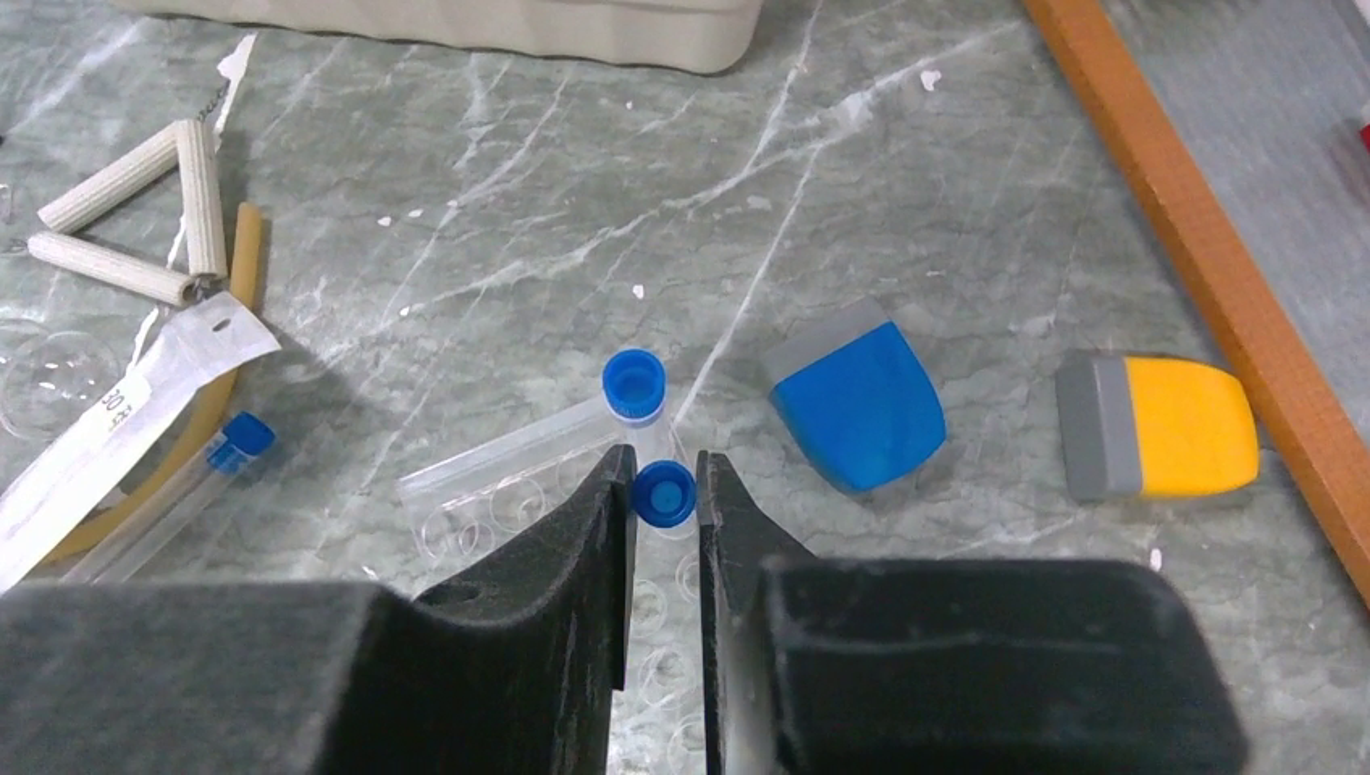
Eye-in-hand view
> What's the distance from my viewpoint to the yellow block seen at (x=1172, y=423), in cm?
Maybe 21.0 cm.
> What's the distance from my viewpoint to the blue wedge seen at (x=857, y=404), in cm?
Maybe 21.0 cm.
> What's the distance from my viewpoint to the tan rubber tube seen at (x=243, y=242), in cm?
Maybe 23.5 cm.
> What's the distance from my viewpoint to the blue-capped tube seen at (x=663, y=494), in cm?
Maybe 13.8 cm.
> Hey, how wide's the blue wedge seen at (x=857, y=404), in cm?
About 4.6 cm, judging by the image.
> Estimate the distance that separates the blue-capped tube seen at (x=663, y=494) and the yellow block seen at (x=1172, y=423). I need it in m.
They're about 0.167 m apart.
